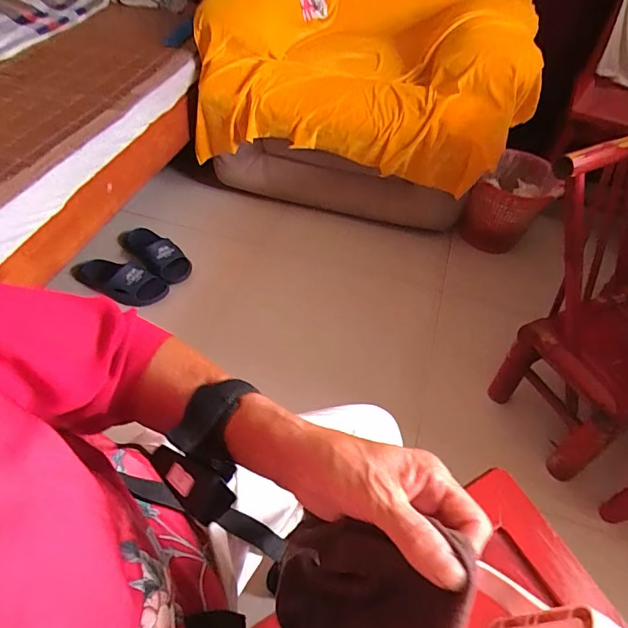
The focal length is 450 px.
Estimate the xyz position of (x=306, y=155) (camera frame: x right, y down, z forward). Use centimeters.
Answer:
(-2.3, -52.1, 147.1)

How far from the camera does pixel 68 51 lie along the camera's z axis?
1516 millimetres

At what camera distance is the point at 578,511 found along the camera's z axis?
3.518 feet

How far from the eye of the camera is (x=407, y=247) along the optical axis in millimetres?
1623

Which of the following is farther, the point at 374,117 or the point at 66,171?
the point at 374,117

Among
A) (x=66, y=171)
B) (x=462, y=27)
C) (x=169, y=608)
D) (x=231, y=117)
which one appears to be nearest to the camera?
(x=169, y=608)

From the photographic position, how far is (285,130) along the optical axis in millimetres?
1407

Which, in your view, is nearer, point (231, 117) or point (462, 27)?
point (462, 27)

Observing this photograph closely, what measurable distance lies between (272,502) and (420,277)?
118.3 centimetres

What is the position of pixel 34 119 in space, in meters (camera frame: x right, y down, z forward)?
(-0.741, -0.514, 1.183)

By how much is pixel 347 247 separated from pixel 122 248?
31.09 inches

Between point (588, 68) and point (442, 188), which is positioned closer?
point (442, 188)

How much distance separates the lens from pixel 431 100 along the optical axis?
1.330m

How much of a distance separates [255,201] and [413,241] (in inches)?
24.37

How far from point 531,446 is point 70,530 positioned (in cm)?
118.4

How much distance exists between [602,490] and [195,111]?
5.375 ft

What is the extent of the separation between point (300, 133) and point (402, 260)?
21.92 inches

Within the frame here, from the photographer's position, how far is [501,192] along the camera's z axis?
4.651 feet

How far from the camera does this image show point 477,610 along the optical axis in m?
0.409

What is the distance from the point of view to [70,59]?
1485mm

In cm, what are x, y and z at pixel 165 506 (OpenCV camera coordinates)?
(-13.9, 18.1, 41.9)

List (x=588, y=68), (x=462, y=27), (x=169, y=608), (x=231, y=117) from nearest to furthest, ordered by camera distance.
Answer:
(x=169, y=608), (x=462, y=27), (x=231, y=117), (x=588, y=68)

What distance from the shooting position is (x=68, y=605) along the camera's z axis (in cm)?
20.5
